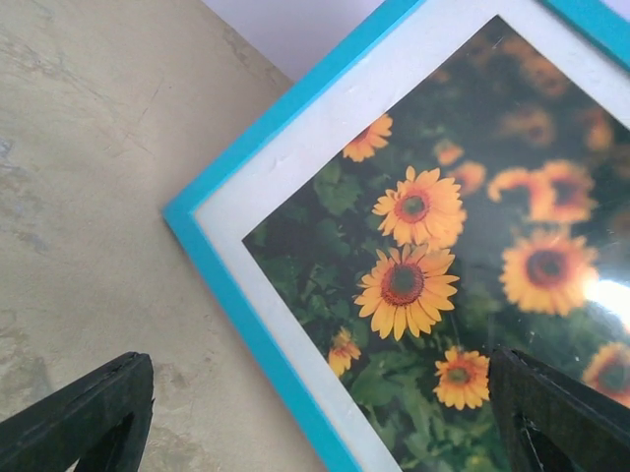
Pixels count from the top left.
Q: Range to pixel (x=216, y=98)? A rough figure will do.
A: ~18 inches
Q: Please tell me the depth of pixel (x=454, y=49) as seen from the camera. A rough figure will do.
A: ~11 inches
Q: What is the distance between pixel (x=454, y=49) and pixel (x=216, y=98), measured point to point? A rough figure will do.
A: ~11 inches
Q: Find the depth of pixel (x=124, y=169). A rough figure will do.
A: ~13 inches
Q: I need the actual distance from pixel (x=580, y=400) to pixel (x=311, y=331), not the on-screen one. A rough figure will do.
A: ~9 inches
